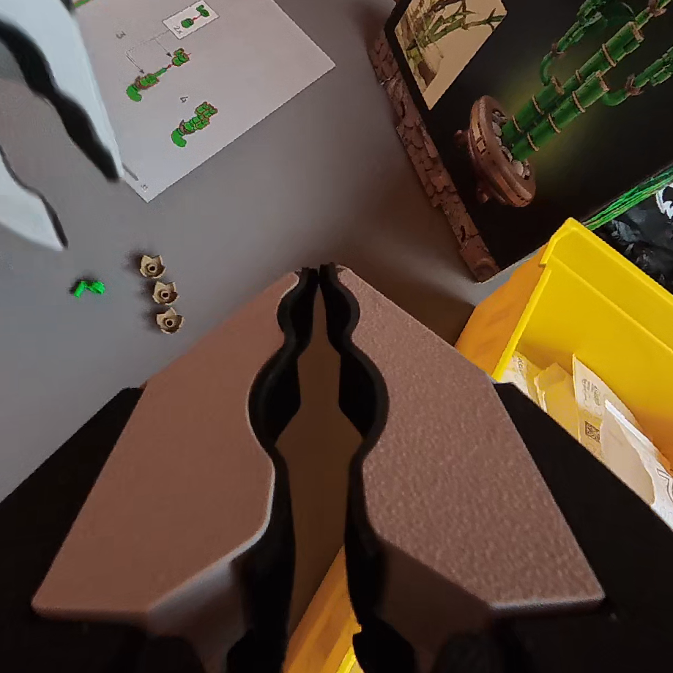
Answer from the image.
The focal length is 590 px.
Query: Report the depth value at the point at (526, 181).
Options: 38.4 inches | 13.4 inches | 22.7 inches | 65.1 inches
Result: 13.4 inches
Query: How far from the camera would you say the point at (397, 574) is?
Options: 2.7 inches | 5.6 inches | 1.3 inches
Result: 2.7 inches
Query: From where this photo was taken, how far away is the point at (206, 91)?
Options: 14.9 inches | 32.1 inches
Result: 14.9 inches
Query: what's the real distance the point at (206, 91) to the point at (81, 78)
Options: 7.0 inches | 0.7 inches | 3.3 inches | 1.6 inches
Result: 7.0 inches
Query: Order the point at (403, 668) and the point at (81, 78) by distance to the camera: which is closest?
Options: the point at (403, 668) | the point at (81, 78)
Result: the point at (81, 78)
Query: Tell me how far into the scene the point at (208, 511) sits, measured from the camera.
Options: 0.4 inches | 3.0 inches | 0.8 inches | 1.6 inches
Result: 3.0 inches
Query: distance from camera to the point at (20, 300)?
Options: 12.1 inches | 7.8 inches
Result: 12.1 inches
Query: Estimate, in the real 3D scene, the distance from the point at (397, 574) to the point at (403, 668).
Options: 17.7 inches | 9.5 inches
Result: 9.5 inches
